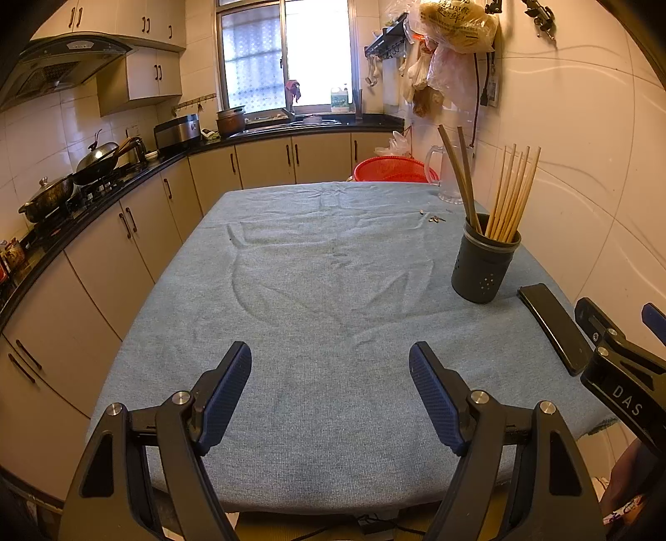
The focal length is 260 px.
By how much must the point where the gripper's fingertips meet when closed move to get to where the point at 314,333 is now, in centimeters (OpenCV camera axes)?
(-1.8, 3.0, 15.7)

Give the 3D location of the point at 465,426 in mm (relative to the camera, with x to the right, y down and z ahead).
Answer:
(43, 47, 62)

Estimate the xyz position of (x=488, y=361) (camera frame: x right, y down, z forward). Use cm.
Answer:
(18.0, 9.5, 23.9)

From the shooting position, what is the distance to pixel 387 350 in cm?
26.4

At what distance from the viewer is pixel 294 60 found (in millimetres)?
1532

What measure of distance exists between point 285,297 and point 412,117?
1375 millimetres

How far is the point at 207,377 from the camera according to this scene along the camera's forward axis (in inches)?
3.27

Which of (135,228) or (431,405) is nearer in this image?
(431,405)

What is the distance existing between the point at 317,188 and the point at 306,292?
404 mm

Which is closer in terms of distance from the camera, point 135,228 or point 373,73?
point 135,228

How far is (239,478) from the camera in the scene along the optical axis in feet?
0.504

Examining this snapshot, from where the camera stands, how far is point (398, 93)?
1.269m

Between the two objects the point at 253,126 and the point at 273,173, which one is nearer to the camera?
the point at 273,173

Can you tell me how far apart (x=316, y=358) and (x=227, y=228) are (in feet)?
1.194

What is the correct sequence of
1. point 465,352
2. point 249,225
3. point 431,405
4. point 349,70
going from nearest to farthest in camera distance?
point 431,405, point 465,352, point 249,225, point 349,70

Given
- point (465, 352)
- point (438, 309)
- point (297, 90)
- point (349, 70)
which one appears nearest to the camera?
point (465, 352)

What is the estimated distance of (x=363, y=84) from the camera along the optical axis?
62.75 inches

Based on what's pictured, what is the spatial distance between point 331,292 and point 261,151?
144.1 centimetres

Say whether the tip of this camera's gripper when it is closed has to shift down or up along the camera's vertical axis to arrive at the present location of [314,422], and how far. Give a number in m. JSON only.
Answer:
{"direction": "down", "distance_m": 0.095}

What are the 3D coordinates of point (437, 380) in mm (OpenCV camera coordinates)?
(40, 39, 84)

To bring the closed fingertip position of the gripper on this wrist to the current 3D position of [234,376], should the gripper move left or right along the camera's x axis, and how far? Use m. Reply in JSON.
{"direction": "left", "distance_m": 0.038}

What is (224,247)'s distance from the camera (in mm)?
440

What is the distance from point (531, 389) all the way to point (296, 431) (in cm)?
25.5

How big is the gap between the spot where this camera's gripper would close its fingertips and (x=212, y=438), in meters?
0.078

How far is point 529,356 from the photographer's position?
0.232 m

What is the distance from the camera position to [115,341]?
76.1cm

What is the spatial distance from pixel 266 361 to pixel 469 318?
0.252 metres
